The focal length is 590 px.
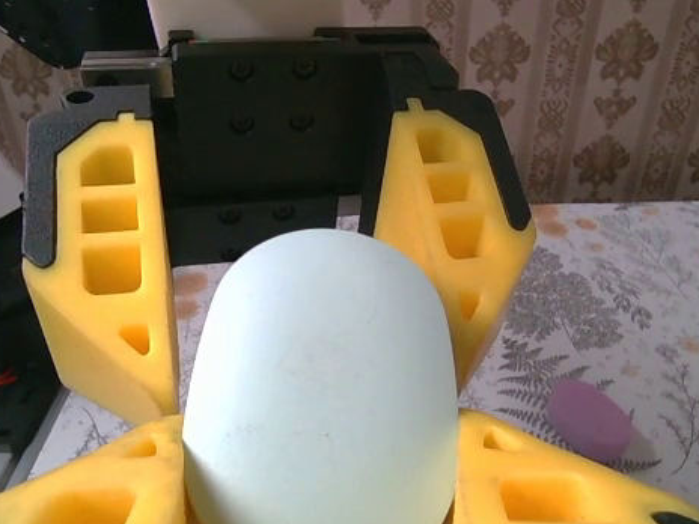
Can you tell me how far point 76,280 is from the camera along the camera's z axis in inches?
4.09

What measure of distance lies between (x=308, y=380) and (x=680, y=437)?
441 mm

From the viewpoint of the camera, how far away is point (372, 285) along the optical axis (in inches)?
3.83

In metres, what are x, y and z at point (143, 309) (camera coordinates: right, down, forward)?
(-0.037, 0.009, 0.104)

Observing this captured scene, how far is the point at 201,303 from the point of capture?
1.850 ft

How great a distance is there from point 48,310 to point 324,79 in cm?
9.0

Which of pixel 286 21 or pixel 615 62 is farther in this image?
pixel 615 62

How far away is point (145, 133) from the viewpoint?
12.3 cm

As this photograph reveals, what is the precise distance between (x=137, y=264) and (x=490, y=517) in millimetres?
76

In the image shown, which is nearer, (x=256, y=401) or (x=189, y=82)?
(x=256, y=401)

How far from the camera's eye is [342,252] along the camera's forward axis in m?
0.10

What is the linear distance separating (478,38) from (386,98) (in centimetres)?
57.7

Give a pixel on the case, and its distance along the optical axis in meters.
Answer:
[320, 393], 0.084 meters

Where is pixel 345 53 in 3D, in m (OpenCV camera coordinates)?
(-0.001, -0.055, 0.152)

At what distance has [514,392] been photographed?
1.552 feet

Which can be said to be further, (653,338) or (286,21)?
(653,338)

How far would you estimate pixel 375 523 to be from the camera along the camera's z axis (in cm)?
7.6

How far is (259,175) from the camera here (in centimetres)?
16.6
